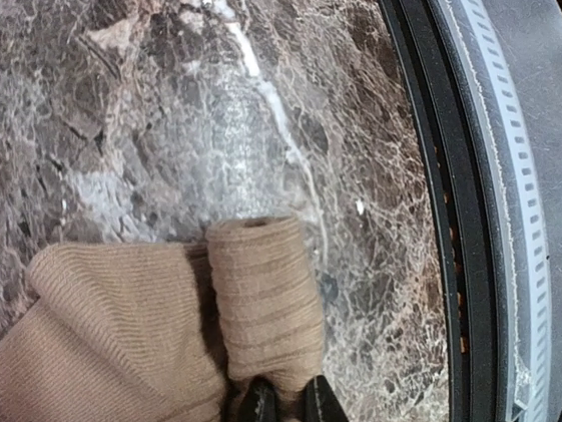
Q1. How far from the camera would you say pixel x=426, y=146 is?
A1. 14.8 cm

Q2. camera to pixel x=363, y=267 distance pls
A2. 12.4 cm

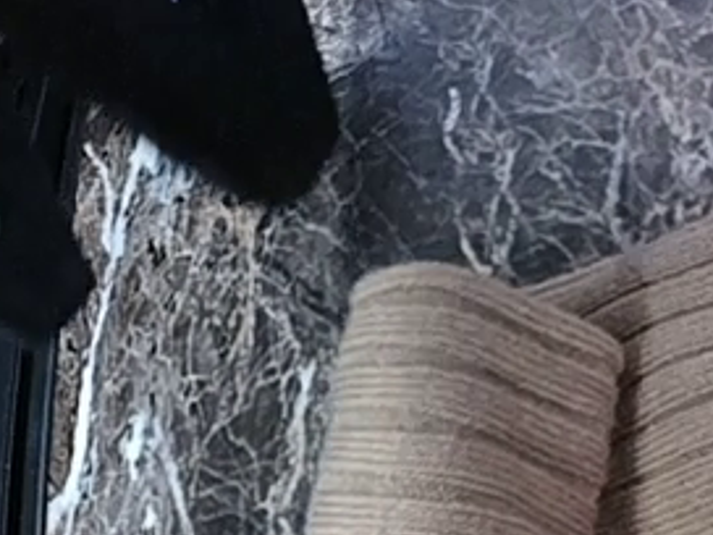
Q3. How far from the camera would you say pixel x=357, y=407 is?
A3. 10.1 cm

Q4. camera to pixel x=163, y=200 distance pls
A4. 19.0 cm

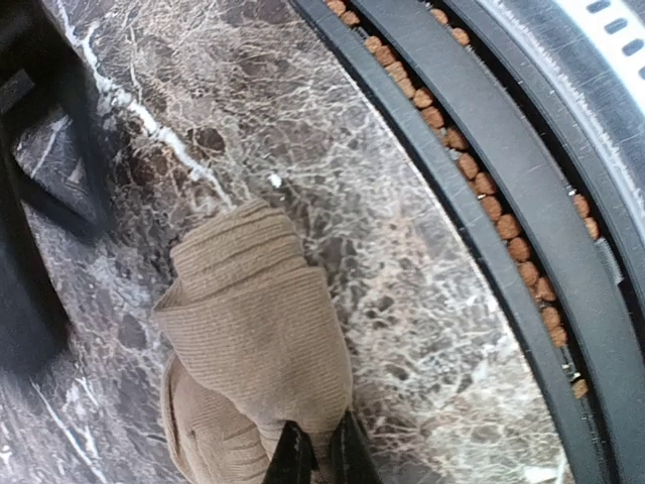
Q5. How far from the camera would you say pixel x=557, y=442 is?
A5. 8.7 cm

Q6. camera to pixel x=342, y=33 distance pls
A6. 11.1 cm

